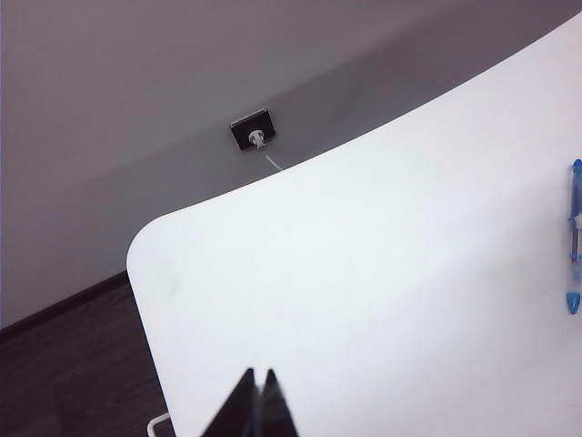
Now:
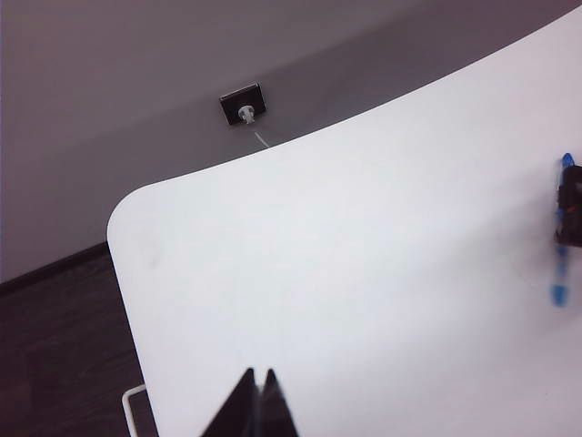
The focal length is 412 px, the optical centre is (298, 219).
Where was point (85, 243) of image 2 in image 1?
[107, 273]
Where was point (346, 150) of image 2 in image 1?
[355, 170]
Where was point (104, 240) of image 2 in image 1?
[124, 269]
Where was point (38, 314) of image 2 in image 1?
[63, 345]
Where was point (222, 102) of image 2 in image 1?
[232, 129]
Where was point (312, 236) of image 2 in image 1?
[326, 256]
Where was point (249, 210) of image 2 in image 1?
[263, 234]
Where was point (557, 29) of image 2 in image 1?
[557, 38]
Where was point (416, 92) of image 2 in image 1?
[421, 109]
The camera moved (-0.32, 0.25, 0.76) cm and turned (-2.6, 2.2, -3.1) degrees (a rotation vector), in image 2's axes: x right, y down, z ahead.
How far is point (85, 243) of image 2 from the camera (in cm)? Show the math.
Match in image 1: (107, 273)
Lens distortion: small
Without the rotation = (107, 273) rotated by (2.6, -2.2, 3.1) degrees = (86, 244)
Parallax in x = 86 - 85 = 1 px, too small to triangulate
Estimated depth ≈ 110.6 cm
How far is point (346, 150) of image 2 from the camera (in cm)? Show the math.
Match in image 1: (355, 170)
Lens distortion: small
Without the rotation = (355, 170) rotated by (2.6, -2.2, 3.1) degrees = (342, 154)
Parallax in x = 342 - 346 = -4 px, too small to triangulate
Estimated depth ≈ 43.6 cm
